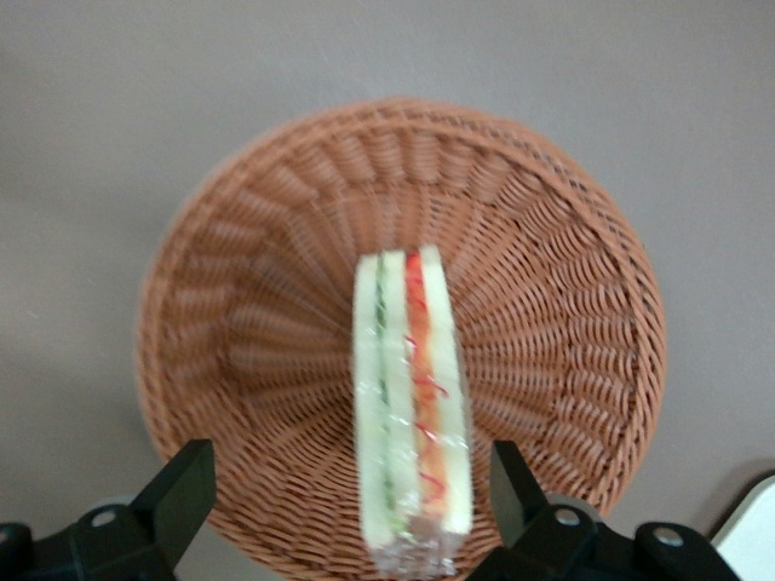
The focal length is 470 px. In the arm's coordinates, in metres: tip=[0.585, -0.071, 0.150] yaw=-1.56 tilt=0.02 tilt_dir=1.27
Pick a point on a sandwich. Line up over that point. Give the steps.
Sandwich: pixel (409, 400)
Where the gripper would land: (366, 391)
Error right in the picture ~ 0.020 m
Error up in the picture ~ -0.002 m
Picture right, in the arm's axes = (cos(yaw), sin(yaw)) = (cos(-1.56), sin(-1.56)) = (0.011, -1.000)
Picture up, in the arm's axes = (-sin(yaw), cos(yaw)) = (1.000, 0.011)
Move = error right * picture right + error up * picture up = 0.020 * (0.011, -1.000) + (-0.002) * (1.000, 0.011) = (-0.002, -0.020) m
Target = tip + move = (0.585, -0.071) + (-0.002, -0.020) = (0.583, -0.091) m
Distance to move = sqrt((-0.002)**2 + (-0.020)**2) = 0.02010 m
Lined up before the move (within 0.02 m)? 0.02010 >= 0.02, so no
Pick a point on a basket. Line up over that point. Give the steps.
Basket: pixel (242, 291)
Where the gripper would land: (366, 391)
Error right in the picture ~ -0.082 m
Error up in the picture ~ 0.036 m
Picture right, in the arm's axes = (cos(yaw), sin(yaw)) = (cos(-1.56), sin(-1.56)) = (0.011, -1.000)
Picture up, in the arm's axes = (-sin(yaw), cos(yaw)) = (1.000, 0.011)
Move = error right * picture right + error up * picture up = -0.082 * (0.011, -1.000) + 0.036 * (1.000, 0.011) = (0.035, 0.082) m
Target = tip + move = (0.585, -0.071) + (0.035, 0.082) = (0.620, 0.011) m
Distance to move = sqrt(0.035**2 + 0.082**2) = 0.089 m
Lined up before the move (within 0.02 m)? 0.089 >= 0.02, so no
